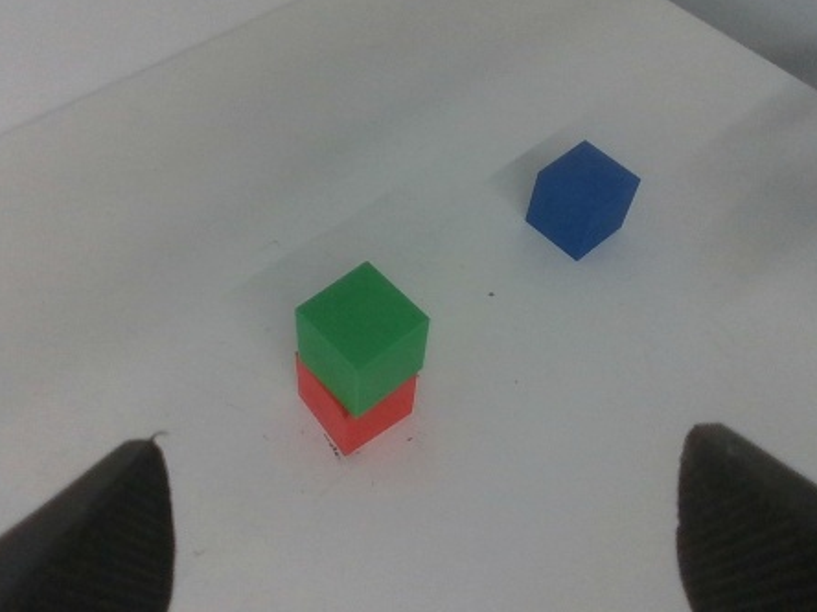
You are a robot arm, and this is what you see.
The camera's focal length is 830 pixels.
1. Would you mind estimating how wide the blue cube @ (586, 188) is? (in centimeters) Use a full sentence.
The span of the blue cube @ (586, 188) from edge to edge is 6.7 centimeters.
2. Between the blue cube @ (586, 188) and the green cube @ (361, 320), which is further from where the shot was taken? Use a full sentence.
As for the green cube @ (361, 320) and the blue cube @ (586, 188), the farther away is the blue cube.
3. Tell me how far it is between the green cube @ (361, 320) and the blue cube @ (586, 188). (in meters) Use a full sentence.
A string stretched from the green cube @ (361, 320) to the blue cube @ (586, 188) would measure 0.208 meters.
